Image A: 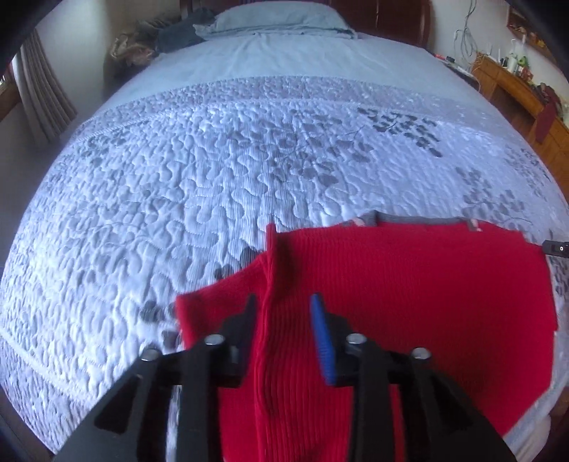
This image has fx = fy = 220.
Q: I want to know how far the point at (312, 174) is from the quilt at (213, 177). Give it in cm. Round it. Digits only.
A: 12
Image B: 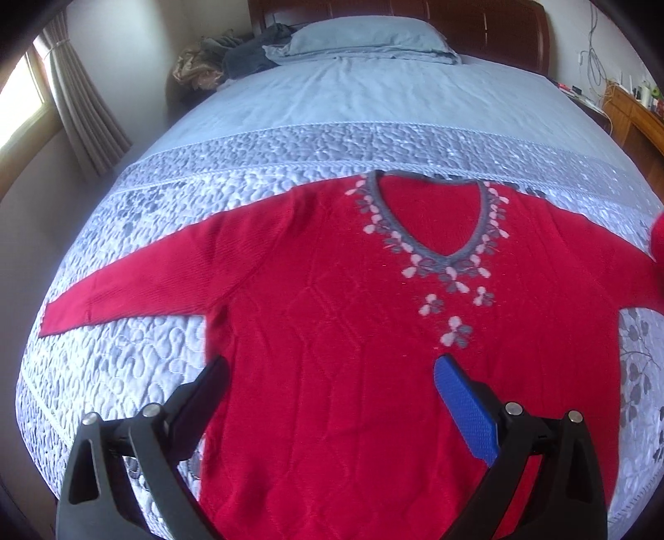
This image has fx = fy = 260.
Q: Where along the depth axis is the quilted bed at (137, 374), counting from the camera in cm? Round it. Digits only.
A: 20
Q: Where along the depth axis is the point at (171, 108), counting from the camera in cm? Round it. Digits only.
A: 106
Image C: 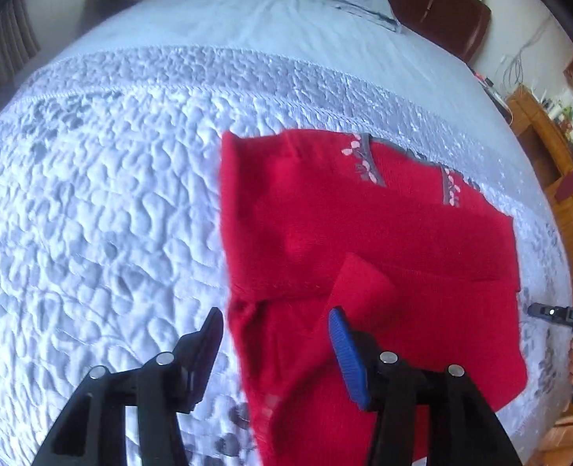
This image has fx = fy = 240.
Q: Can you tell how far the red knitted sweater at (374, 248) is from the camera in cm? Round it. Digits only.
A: 22
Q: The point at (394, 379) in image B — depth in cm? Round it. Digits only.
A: 18
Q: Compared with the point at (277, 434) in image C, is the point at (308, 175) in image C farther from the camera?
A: yes
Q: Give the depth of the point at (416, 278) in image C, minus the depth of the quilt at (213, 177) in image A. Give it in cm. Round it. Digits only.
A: -4
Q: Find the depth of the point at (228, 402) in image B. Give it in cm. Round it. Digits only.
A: 18
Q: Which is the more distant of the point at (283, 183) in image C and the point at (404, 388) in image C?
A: point at (283, 183) in image C
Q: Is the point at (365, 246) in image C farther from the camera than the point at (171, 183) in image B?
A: no
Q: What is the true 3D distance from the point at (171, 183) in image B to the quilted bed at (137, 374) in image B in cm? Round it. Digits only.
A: 37
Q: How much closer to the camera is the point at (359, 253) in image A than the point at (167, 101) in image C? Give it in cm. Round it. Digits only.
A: 6
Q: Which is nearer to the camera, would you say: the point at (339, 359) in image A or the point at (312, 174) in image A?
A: point at (339, 359) in image A
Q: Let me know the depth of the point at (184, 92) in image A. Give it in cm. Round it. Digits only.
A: 39
